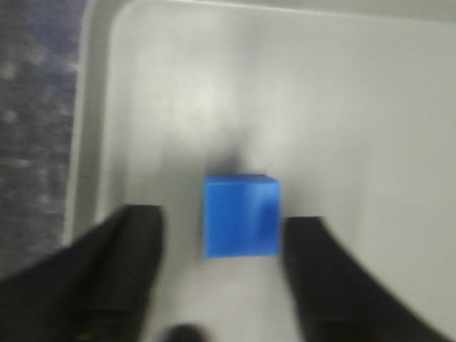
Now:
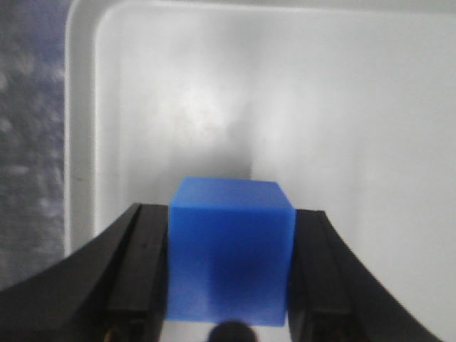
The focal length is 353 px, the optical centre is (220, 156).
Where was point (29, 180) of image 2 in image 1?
[30, 175]
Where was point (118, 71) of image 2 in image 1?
[132, 67]
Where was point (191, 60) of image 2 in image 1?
[207, 60]
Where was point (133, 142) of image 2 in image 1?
[143, 140]
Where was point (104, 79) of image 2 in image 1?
[117, 74]
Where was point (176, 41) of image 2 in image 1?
[193, 40]
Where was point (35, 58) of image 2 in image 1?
[47, 49]
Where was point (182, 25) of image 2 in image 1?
[200, 24]
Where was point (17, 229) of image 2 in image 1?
[14, 227]
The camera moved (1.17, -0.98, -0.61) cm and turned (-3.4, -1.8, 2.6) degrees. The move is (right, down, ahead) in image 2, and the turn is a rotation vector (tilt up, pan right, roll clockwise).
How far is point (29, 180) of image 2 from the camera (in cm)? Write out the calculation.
Match in image 1: (30, 175)
Lens distortion: small
Corrected for the turn = (30, 175) rotated by (3.4, 1.8, -2.6) degrees = (45, 162)
Parallax in y = 162 - 180 = -18 px
Pixels from centre = 162 - 156 = 6 px
Depth = (focal length × move down - pixels from centre × move ahead) / parallax = (353 × (-0.98) - 6 × (-0.61)) / (-18) = (-345.94 - (-3.66)) / (-18) = -342.28 / (-18) = 19.0 cm
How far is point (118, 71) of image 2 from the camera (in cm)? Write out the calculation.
Match in image 1: (132, 67)
Lens distortion: small
Corrected for the turn = (132, 67) rotated by (3.4, 1.8, -2.6) degrees = (138, 49)
Parallax in y = 49 - 71 = -22 px
Pixels from centre = 49 - 156 = -107 px
Depth = (focal length × move down - pixels from centre × move ahead) / parallax = (353 × (-0.98) - (-107) × (-0.61)) / (-22) = (-345.94 - 65.27) / (-22) = -411.21 / (-22) = 18.7 cm
